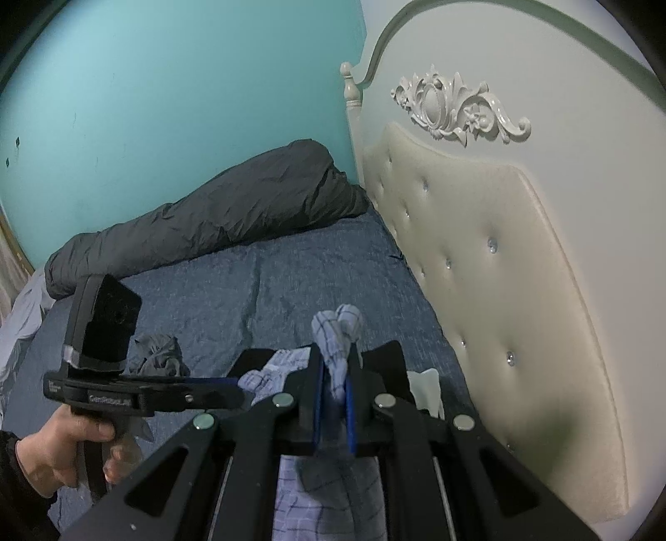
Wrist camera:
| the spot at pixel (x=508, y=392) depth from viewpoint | 253 mm. |
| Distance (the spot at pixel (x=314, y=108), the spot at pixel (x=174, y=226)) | 735 mm. |
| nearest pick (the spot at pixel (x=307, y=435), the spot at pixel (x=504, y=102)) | The spot at pixel (x=307, y=435). |
